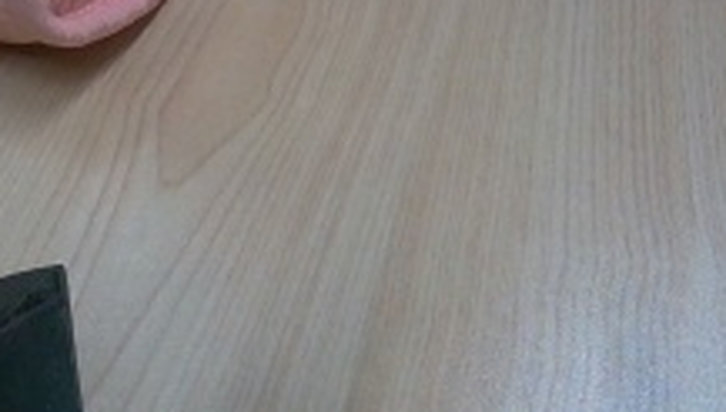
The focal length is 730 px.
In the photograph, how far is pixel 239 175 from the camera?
0.15 meters

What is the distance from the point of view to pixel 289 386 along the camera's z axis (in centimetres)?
12.0

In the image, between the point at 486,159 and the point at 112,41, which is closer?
the point at 486,159

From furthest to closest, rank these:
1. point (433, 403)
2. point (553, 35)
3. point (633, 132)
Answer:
point (553, 35) > point (633, 132) > point (433, 403)

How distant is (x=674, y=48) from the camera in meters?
0.18

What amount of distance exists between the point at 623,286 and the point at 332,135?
0.223 feet

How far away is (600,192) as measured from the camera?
0.15 metres

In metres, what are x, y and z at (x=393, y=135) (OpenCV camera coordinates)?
(0.007, -0.015, 0.161)

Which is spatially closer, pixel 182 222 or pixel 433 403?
pixel 433 403

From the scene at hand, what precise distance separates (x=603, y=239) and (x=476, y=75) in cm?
5.3

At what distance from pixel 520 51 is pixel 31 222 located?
0.12m

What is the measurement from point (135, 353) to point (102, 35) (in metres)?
0.08

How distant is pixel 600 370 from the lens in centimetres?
12.4

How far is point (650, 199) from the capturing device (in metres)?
0.15

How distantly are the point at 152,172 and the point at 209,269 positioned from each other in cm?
2.9

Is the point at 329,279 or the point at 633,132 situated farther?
the point at 633,132

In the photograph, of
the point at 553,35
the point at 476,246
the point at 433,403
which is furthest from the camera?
the point at 553,35

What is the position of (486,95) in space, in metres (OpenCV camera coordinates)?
(0.029, -0.025, 0.171)

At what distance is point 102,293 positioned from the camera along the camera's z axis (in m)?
0.13

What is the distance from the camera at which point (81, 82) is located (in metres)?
0.17

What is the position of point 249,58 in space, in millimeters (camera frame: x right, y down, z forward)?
(-27, -35, 178)

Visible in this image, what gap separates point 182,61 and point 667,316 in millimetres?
122

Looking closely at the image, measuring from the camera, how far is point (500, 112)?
167 mm
